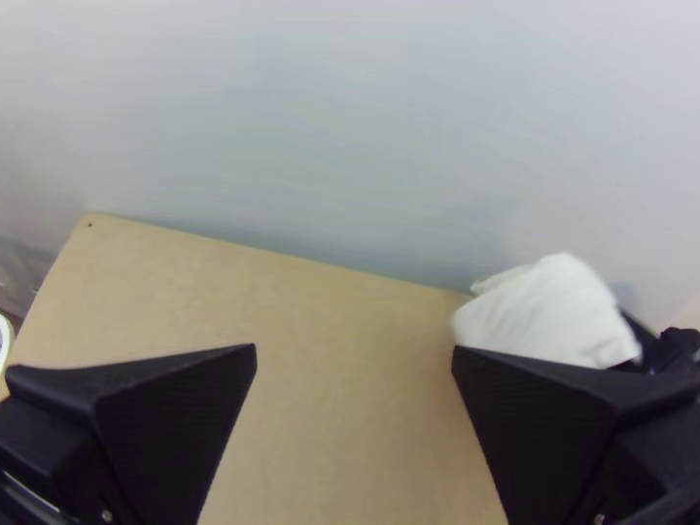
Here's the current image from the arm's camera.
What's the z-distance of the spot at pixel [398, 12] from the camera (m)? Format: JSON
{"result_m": 0.246}
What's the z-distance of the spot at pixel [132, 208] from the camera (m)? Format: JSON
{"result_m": 0.421}
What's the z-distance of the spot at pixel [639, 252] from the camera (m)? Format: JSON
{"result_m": 0.478}
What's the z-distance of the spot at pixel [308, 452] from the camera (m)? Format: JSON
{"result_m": 0.309}
